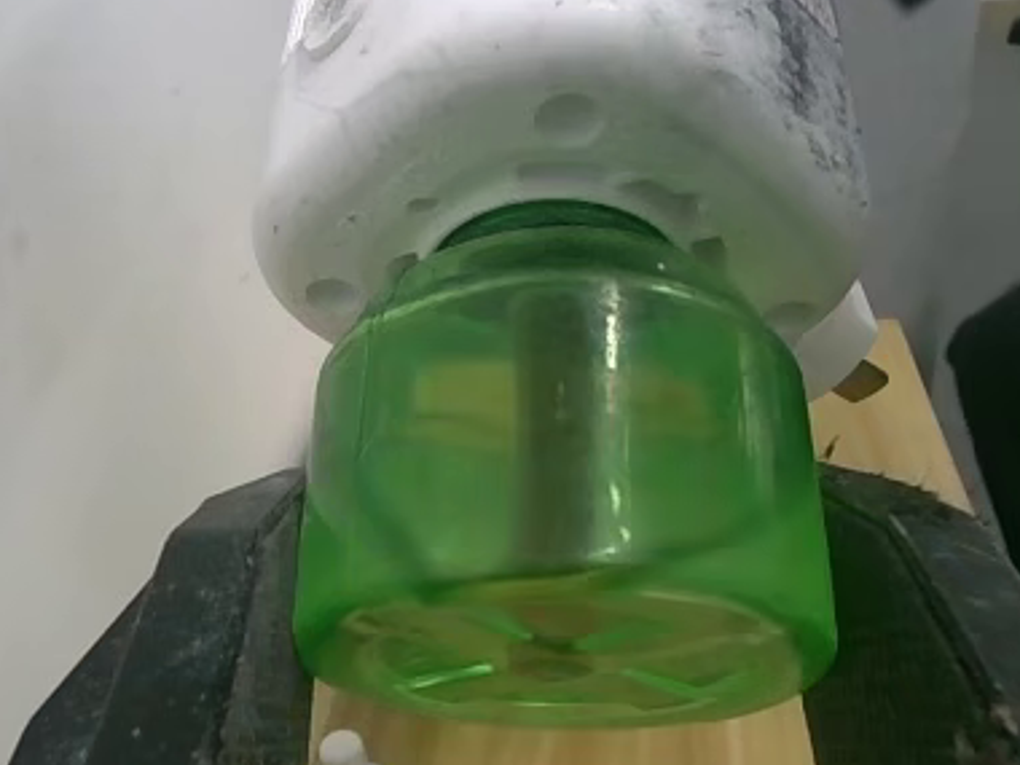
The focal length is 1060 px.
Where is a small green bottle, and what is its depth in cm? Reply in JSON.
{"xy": [562, 514], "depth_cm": 6.7}
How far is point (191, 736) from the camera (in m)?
0.062
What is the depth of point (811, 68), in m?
0.089
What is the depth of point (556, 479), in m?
0.068
